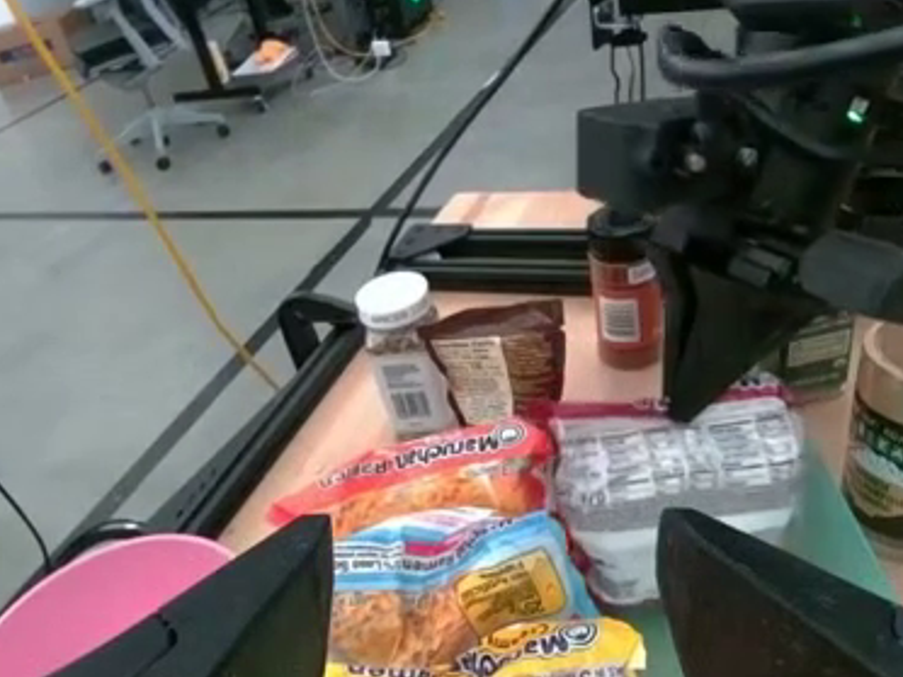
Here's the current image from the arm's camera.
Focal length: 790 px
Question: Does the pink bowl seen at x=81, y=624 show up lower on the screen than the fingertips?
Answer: yes

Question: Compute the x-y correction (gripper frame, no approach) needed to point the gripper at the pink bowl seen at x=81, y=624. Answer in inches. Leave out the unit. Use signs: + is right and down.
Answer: -7.2, 7.5

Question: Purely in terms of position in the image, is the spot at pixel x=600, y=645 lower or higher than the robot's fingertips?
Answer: lower

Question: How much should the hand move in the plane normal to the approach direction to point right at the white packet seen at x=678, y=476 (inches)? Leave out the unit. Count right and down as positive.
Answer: 4.0, 3.6

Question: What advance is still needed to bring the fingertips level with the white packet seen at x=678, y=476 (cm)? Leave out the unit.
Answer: 20.9

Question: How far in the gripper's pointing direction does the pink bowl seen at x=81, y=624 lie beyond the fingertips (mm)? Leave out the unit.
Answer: 239

